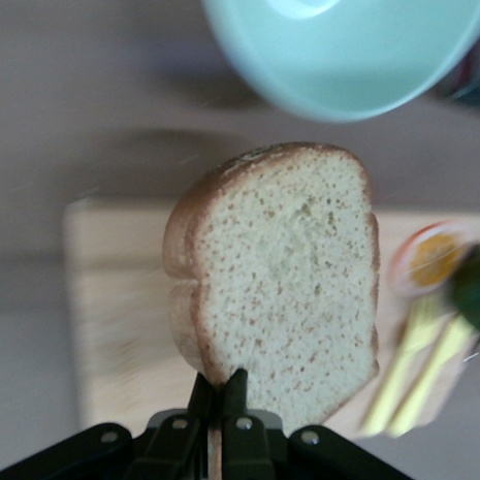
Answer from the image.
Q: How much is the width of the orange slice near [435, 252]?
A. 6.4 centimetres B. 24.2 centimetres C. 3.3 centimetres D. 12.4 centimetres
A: A
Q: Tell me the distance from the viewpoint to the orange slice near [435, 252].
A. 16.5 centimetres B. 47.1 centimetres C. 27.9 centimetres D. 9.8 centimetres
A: C
